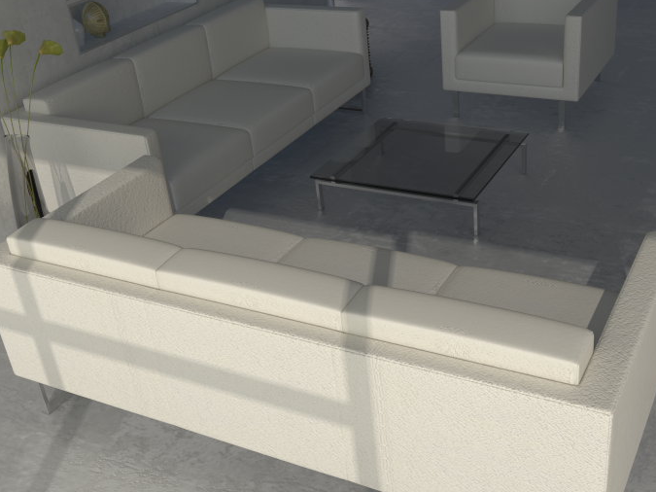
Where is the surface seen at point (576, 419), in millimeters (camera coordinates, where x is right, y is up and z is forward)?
(517, -360, 1773)

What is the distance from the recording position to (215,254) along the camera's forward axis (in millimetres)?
2339

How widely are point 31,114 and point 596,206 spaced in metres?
2.46

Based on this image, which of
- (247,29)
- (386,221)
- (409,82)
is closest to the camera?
(386,221)

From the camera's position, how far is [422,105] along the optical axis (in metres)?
4.99

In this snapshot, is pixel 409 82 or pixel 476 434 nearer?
pixel 476 434

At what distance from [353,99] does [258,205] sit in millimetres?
1406

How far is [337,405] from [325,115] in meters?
2.65

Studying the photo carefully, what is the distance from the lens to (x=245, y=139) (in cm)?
391

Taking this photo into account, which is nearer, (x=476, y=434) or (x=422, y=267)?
(x=476, y=434)

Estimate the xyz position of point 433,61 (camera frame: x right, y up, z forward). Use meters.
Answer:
(0.70, 1.21, 5.67)

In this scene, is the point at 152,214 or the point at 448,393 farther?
the point at 152,214

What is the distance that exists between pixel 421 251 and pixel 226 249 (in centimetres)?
95

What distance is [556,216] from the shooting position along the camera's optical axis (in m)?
3.68

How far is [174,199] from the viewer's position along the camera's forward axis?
11.7 feet

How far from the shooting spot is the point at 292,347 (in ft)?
6.88

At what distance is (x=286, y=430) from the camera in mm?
2262

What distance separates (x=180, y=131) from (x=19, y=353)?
1.51 m

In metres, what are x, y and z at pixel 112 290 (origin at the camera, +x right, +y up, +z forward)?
(-0.59, -0.12, 2.36)

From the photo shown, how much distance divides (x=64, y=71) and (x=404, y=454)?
2734 mm

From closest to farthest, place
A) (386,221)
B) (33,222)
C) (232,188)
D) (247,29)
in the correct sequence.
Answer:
1. (33,222)
2. (386,221)
3. (232,188)
4. (247,29)

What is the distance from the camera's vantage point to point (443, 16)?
14.8ft

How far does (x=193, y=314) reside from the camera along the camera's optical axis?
2.22m
